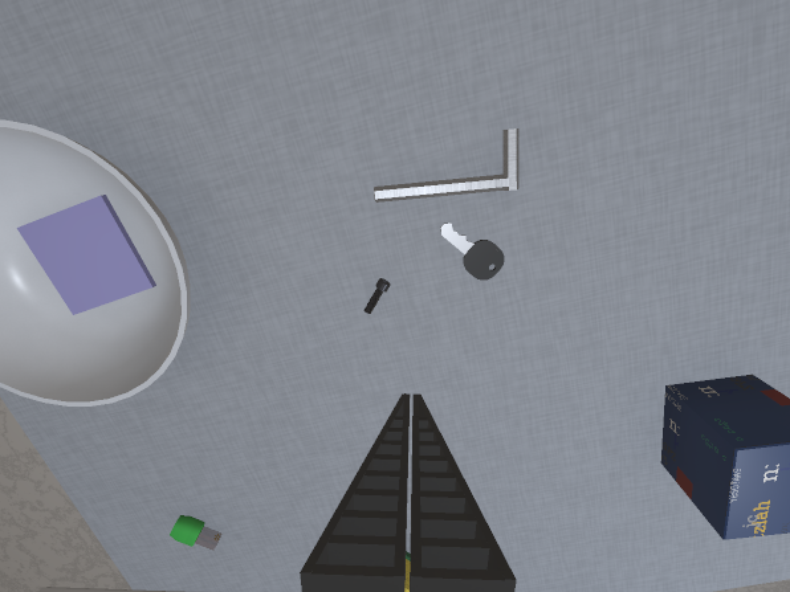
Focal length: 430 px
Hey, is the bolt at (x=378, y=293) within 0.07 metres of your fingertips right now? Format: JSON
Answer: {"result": false}
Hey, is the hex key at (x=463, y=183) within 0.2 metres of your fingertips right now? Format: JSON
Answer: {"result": true}
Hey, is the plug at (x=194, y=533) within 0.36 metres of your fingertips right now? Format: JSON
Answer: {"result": true}
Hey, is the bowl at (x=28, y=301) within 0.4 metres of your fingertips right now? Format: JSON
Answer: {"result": true}
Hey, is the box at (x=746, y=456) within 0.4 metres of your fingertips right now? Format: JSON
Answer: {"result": true}
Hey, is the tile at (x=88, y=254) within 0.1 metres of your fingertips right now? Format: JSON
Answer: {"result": false}
